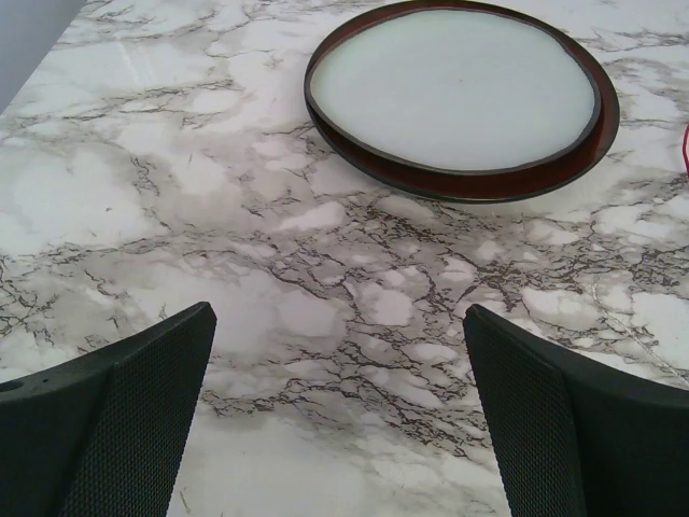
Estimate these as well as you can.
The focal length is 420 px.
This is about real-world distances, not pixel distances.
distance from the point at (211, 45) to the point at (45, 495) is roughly 14.2 inches
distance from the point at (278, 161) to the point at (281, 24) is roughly 6.4 inches
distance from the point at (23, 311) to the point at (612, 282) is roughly 12.6 inches
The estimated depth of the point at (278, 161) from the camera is 11.0 inches.
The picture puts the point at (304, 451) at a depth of 7.3 inches.
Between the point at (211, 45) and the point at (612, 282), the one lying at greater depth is the point at (211, 45).
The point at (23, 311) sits 8.8 inches from the camera.
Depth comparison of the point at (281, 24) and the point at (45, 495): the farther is the point at (281, 24).
